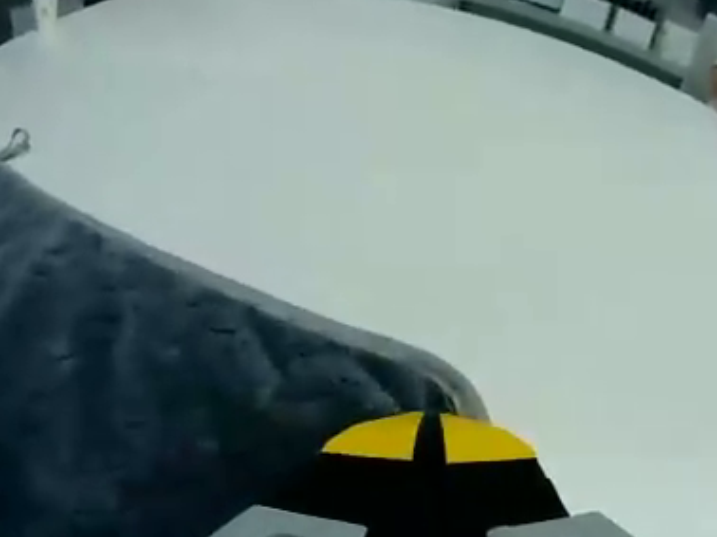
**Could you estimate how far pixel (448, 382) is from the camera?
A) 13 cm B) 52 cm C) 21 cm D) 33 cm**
A) 13 cm

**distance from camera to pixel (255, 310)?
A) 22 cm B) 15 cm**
B) 15 cm

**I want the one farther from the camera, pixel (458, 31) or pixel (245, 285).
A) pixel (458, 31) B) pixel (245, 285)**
A) pixel (458, 31)

